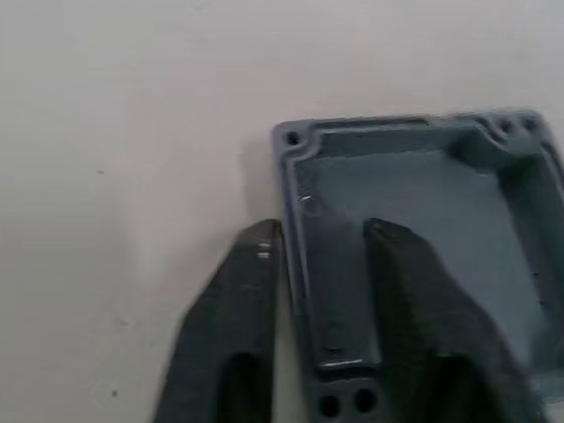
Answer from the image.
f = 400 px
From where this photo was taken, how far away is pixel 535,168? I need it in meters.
~0.108 meters

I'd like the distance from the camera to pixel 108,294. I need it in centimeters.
~9.6 centimeters

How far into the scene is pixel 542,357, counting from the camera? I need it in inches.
~3.9 inches

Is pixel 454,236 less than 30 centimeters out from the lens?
Yes

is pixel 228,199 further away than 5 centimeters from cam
Yes

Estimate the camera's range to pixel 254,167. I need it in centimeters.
~11.1 centimeters

